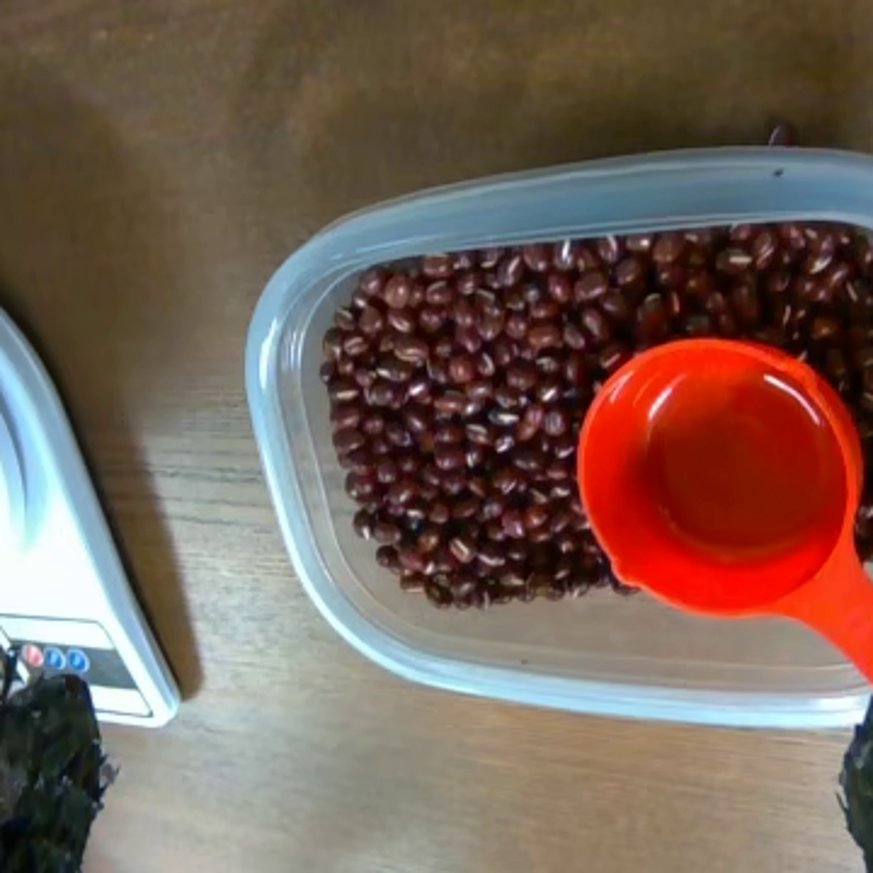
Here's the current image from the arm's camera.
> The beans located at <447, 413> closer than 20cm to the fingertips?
Yep
